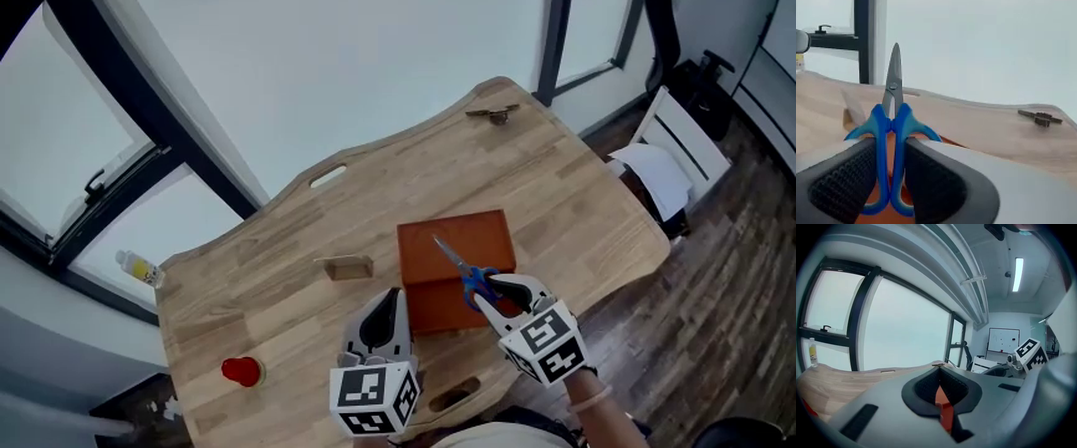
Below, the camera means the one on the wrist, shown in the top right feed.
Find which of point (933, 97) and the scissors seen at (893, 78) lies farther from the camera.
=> point (933, 97)
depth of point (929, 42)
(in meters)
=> 0.904 m
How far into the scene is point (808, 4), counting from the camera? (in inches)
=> 30.6 in
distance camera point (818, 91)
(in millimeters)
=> 553 mm
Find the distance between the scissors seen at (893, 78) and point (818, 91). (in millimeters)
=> 612 mm
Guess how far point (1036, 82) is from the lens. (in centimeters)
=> 98.8 cm
